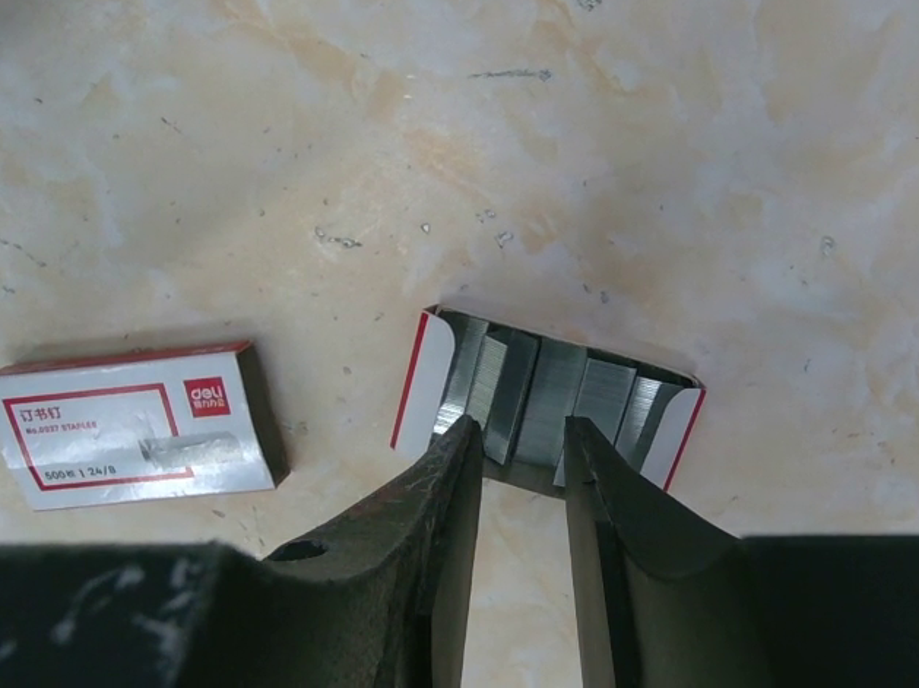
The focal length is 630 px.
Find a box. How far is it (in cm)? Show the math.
Location: (138, 425)
Endpoints: (0, 440), (270, 413)
Apparent size = √((270 − 0)² + (440 − 413)²) = 271 px
Actual size ≈ 6.9 cm
Distance from the camera = focal length × actual size ÷ apparent size = 630 × 6.9 ÷ 271 = 16.0 cm
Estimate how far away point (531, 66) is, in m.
0.141
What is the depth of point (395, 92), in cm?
14.4
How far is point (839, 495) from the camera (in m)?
0.174
